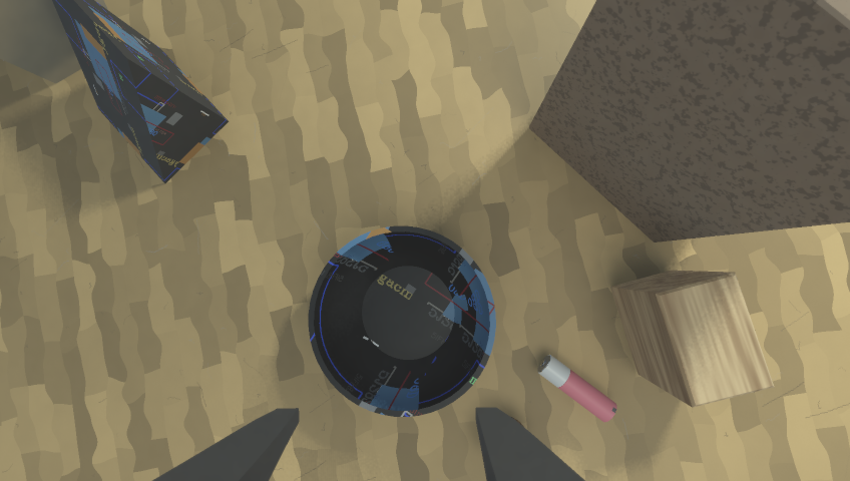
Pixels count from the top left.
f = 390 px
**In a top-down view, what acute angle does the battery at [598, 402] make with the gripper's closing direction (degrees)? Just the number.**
37

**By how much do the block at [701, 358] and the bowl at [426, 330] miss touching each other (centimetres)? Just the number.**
7.9

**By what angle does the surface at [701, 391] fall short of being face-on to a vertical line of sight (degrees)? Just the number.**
0

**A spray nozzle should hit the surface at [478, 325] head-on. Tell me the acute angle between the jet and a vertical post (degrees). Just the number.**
61

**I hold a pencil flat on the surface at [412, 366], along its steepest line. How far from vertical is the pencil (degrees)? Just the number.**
42

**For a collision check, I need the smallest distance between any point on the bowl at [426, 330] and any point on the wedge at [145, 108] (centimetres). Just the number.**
13.5

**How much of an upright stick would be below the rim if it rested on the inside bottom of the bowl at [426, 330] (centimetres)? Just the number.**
3.6

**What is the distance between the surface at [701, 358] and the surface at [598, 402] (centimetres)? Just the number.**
7.0

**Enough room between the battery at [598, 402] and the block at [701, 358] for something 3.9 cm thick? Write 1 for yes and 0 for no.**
0

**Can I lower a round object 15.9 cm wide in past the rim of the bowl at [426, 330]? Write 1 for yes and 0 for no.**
0

